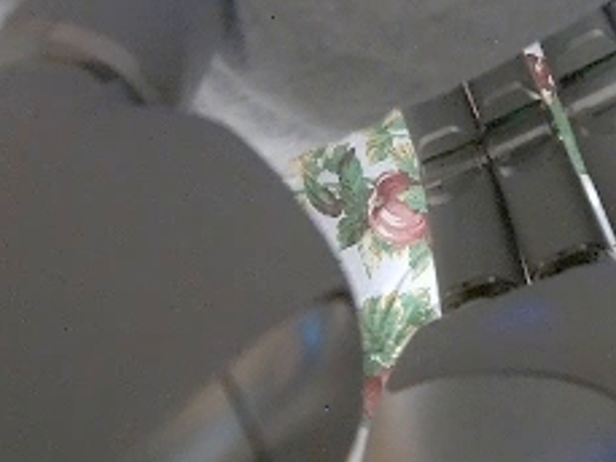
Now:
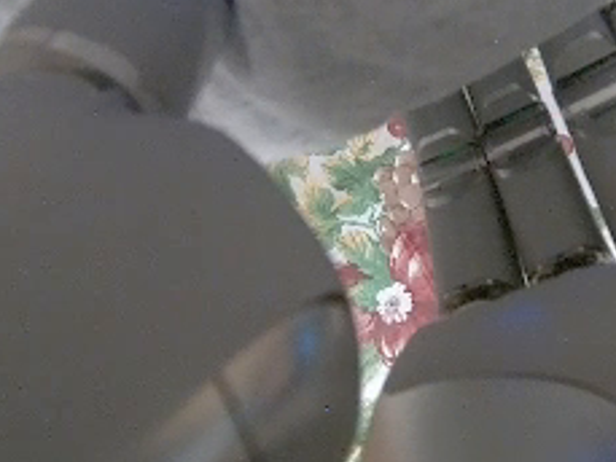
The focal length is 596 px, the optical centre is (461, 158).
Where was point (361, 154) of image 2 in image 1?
hidden
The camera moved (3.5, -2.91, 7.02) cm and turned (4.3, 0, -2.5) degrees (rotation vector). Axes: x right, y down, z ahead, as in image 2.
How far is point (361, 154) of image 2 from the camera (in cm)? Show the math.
Same point in image 1: hidden, so can't triangulate
Depth ≈ 48.8 cm
